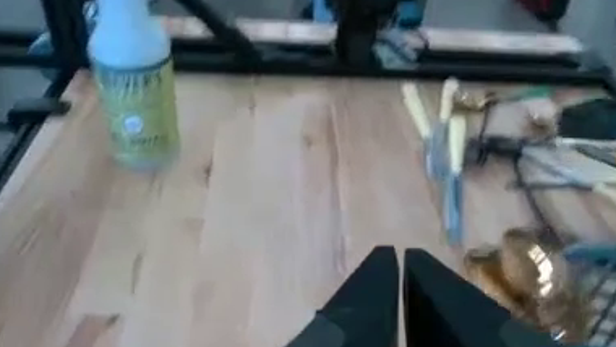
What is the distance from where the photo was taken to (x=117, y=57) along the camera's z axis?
0.465 metres

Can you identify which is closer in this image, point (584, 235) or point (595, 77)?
point (584, 235)

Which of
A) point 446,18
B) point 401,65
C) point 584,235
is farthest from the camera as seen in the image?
point 446,18

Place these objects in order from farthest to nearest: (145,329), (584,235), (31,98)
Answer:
1. (31,98)
2. (584,235)
3. (145,329)

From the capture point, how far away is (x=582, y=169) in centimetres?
56.8

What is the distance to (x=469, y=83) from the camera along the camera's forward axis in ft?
2.360

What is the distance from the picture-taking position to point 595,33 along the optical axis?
9.322 ft

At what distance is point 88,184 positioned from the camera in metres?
0.515

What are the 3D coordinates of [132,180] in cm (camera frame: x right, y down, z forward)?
(-16.8, 0.7, 52.2)

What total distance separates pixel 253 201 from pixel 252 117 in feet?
0.497

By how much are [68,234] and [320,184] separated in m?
0.228

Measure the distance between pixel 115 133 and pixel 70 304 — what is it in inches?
6.75

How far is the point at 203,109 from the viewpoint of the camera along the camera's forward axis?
0.632 m

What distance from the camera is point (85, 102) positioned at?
2.071ft

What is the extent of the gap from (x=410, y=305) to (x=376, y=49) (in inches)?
26.19

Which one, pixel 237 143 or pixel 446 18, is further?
pixel 446 18

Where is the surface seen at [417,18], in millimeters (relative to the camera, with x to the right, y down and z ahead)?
(564, -795, 2671)

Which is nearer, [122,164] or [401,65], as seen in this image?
[122,164]

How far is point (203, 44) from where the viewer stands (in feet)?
2.389

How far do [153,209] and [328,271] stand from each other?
17.3 cm

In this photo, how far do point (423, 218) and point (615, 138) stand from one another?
0.659 ft

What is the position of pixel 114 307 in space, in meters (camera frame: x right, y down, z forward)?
(-0.143, 0.099, 0.403)

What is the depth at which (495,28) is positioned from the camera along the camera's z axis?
2.759 metres
